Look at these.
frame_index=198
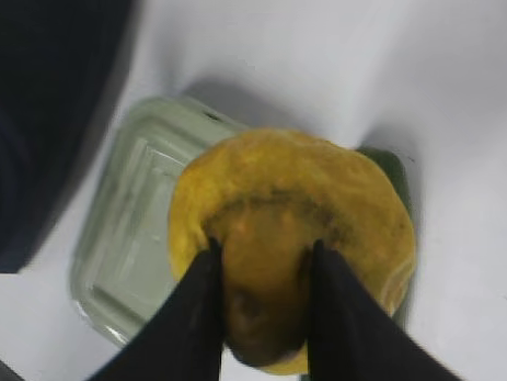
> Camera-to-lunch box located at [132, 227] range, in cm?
30.6 cm
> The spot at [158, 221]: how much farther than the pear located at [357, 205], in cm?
17.3 cm
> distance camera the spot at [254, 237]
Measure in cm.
11.0 cm
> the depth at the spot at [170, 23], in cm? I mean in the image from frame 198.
35.4 cm
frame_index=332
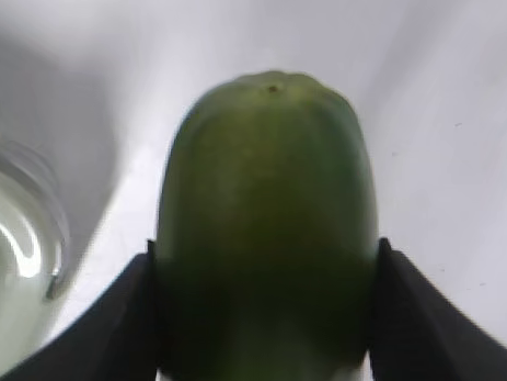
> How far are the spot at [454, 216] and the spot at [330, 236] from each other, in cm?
12.4 cm
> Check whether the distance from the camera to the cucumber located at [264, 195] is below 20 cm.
Yep
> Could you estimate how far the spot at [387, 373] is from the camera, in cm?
10.4 cm
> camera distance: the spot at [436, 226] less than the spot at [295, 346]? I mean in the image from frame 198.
Nope
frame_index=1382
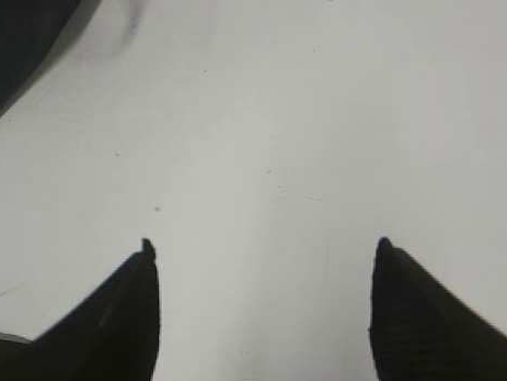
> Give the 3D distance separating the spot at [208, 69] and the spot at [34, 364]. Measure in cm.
40.5 cm
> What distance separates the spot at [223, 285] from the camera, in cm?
35.6 cm
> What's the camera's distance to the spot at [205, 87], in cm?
45.0 cm
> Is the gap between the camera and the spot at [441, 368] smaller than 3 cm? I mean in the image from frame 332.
Nope
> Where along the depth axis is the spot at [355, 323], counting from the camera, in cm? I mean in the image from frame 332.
9.9 cm
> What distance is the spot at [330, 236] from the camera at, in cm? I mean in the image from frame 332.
8.8 cm
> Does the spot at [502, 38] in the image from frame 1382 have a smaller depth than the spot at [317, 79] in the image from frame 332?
Nope
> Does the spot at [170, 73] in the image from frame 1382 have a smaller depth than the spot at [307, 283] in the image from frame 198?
Nope
